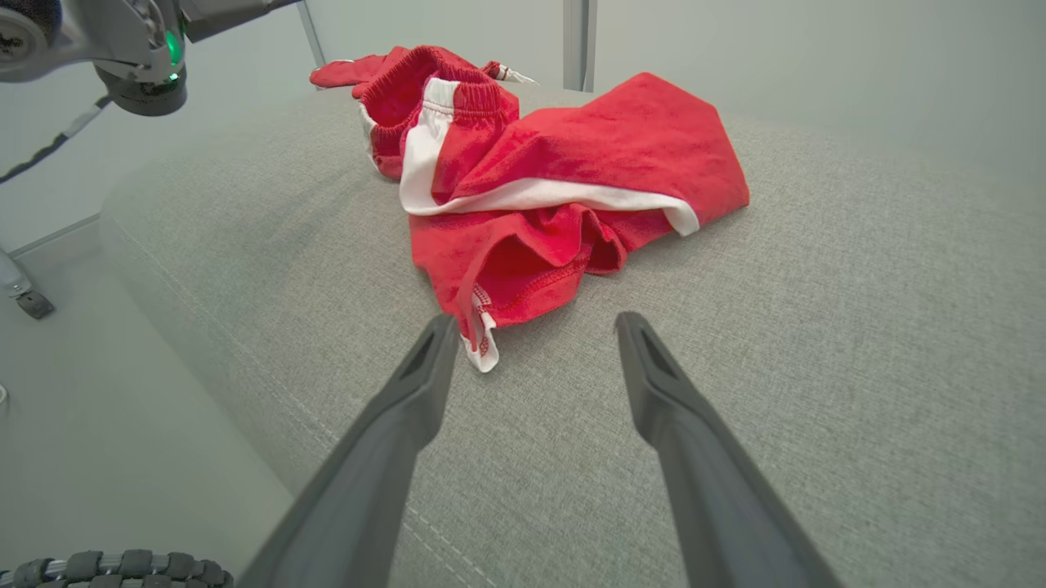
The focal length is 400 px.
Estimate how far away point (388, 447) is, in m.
0.069
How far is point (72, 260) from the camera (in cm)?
90.3
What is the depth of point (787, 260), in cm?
20.6
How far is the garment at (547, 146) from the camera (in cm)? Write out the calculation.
Physical size: about 15.9 cm
Edges: (411, 234), (656, 77)
Size in the image = sqrt((656 - 411)^2 + (234 - 77)^2) = 291 px
Depth = focal length * physical size / size in the image = 400 * 15.9 / 291 = 21.9 cm
